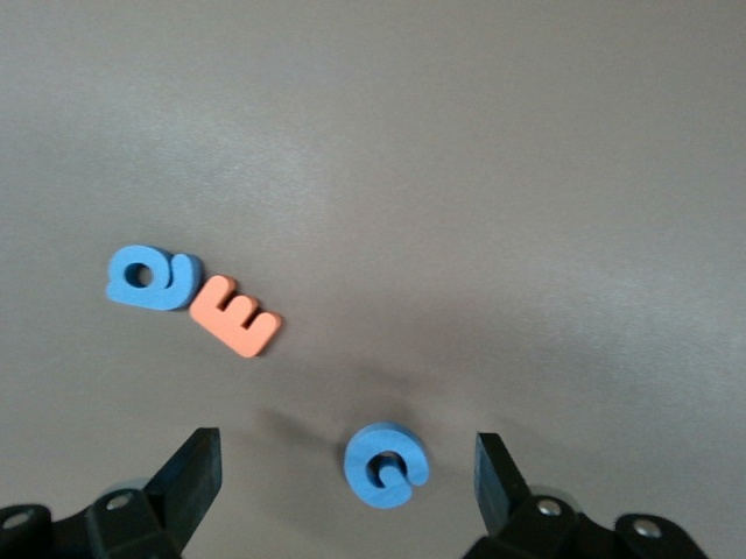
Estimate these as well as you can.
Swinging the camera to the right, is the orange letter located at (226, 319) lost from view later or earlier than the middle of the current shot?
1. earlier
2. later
1
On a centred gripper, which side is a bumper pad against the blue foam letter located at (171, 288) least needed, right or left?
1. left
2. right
2
